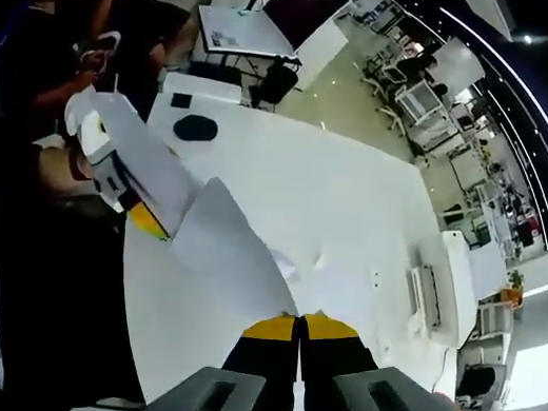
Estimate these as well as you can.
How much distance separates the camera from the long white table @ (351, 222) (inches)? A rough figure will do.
roughly 23in
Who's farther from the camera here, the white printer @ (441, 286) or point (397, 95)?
point (397, 95)
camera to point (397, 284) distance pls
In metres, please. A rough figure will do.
roughly 0.58m
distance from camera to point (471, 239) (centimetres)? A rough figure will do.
roughly 266cm
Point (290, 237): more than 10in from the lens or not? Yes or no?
yes
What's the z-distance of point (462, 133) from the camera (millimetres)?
roughly 2286mm
